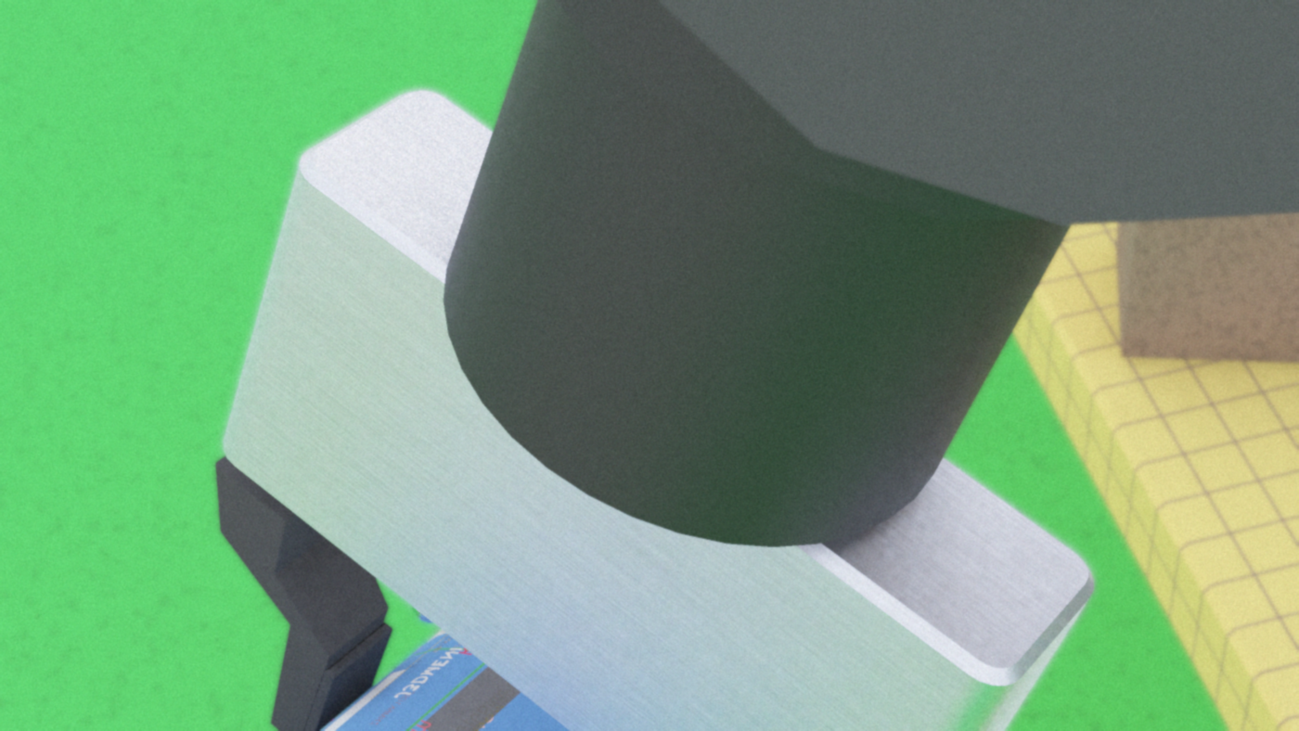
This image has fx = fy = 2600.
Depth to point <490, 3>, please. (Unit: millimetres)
2075 millimeters
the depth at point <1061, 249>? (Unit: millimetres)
704 millimeters
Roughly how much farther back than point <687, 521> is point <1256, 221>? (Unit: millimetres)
340 millimeters
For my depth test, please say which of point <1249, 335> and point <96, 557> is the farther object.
Point <96, 557>
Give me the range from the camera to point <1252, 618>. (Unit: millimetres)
611 millimeters
